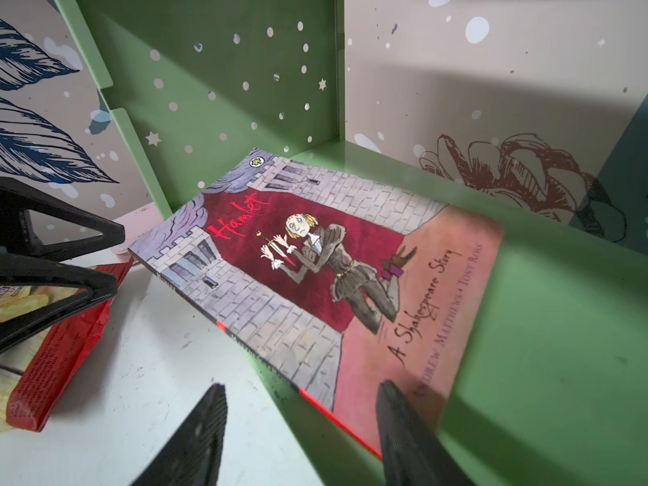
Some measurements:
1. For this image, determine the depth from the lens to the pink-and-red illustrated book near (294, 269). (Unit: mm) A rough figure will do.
154 mm
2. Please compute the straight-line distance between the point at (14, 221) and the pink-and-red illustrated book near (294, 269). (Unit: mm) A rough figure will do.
202 mm
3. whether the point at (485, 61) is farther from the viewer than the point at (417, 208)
yes
